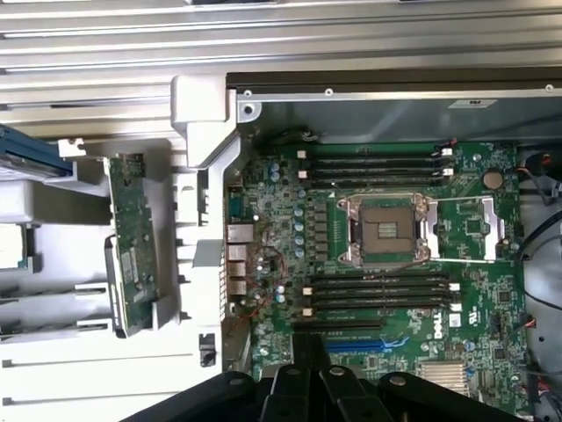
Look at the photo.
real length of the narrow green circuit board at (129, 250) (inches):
6.2
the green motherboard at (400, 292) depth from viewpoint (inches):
14.0
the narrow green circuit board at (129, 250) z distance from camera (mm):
307
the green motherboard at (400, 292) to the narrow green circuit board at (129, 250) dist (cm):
26.8
